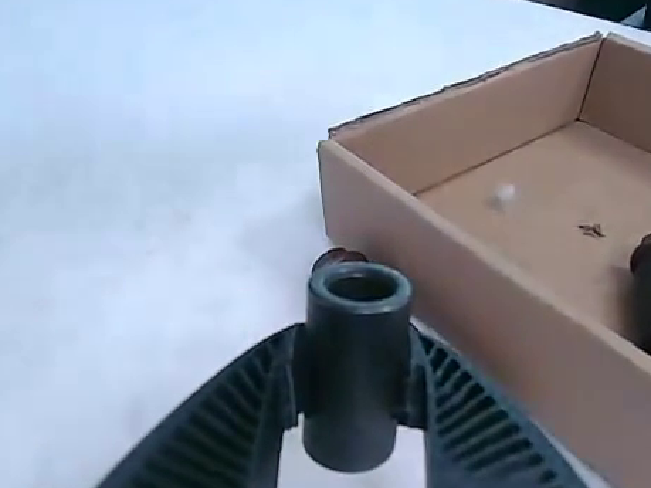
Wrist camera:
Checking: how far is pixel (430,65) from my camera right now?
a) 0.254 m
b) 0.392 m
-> b
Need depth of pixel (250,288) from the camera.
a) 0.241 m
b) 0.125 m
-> a
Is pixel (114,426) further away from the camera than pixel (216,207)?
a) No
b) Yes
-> a
